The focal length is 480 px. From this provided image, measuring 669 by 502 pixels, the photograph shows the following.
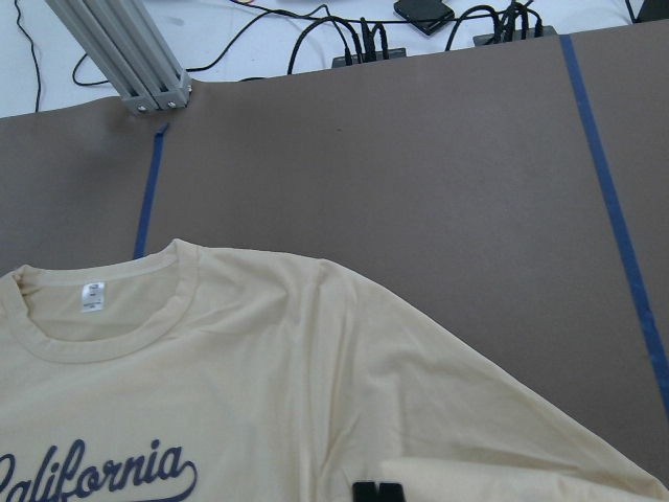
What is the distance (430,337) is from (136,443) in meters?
0.233

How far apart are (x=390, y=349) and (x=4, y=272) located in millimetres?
371

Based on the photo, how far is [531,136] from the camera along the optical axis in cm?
41.5

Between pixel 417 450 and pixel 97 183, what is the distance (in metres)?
0.388

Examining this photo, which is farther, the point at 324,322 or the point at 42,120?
the point at 42,120

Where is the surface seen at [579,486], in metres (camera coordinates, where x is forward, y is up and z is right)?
(0.288, -0.142, 0.146)

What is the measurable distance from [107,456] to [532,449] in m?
0.303

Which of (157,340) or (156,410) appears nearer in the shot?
(156,410)

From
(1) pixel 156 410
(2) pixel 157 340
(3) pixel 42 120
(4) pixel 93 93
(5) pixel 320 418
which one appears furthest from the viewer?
(4) pixel 93 93

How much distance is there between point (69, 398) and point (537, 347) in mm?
362

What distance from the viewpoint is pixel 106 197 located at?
473mm

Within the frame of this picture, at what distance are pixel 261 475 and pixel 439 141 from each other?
305 millimetres

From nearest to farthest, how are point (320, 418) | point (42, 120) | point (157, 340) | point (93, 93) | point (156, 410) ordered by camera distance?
point (320, 418)
point (156, 410)
point (157, 340)
point (42, 120)
point (93, 93)

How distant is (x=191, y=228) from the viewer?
438 millimetres

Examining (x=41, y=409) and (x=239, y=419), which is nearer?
(x=239, y=419)

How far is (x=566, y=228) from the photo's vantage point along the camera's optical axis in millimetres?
373

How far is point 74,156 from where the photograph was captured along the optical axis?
505 millimetres

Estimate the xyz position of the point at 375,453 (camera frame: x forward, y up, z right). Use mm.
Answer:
(328, -138, 27)

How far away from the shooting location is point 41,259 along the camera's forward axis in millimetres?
454

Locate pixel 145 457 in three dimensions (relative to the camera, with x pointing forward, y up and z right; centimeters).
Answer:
(35.5, -15.3, -14.0)

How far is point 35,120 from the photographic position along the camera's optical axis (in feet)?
1.775

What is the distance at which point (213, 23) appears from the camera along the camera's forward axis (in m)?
0.727

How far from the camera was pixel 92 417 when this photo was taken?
37.6cm
